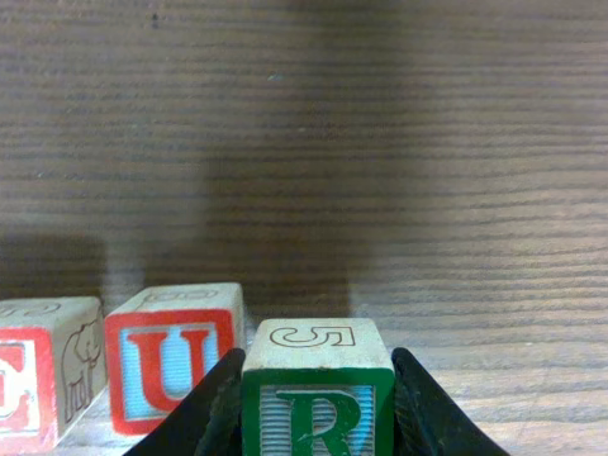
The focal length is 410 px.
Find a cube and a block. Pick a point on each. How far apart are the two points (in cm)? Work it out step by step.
Cube: at (10, 379), depth ≈ 9.4 cm
Block: at (317, 367), depth ≈ 7.5 cm
Gap across the image ≈ 7.1 cm
Depth gap = 9.4 − 7.5 = 1.9 cm
Distance = √(gap across the image² + depth gap²) = √(7.1² + 1.9²) = 7.3 cm
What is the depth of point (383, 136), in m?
0.128
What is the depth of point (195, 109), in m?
0.122
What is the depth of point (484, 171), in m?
0.133
